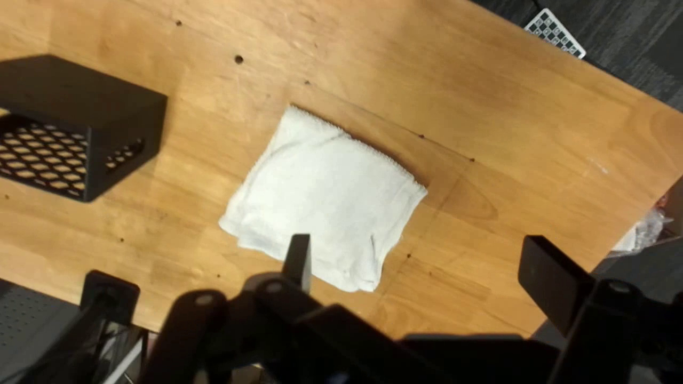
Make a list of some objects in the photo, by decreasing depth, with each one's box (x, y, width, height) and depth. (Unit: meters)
1. black and white checkered board: [524, 8, 62, 51], 1.148 m
2. white folded cloth: [219, 106, 208, 186], 0.477 m
3. black mesh metal box: [0, 55, 167, 147], 0.325 m

